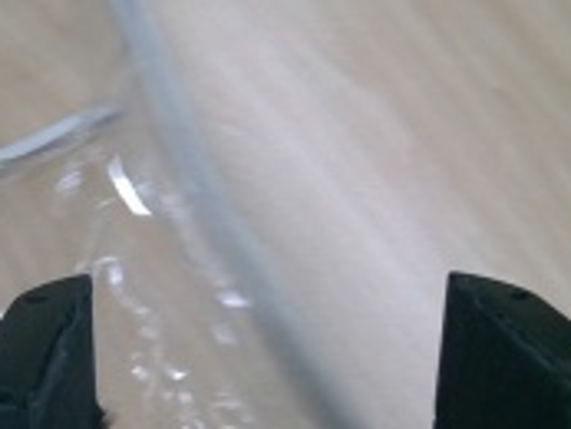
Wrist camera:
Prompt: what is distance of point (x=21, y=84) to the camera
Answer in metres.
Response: 0.348 m

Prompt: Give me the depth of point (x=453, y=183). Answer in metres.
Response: 0.376 m

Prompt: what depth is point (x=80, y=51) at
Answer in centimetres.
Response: 36.2 cm

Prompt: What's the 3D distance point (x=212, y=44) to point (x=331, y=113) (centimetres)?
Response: 7.1 cm

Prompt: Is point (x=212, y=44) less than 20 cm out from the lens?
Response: no

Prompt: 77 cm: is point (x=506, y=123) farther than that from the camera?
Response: no

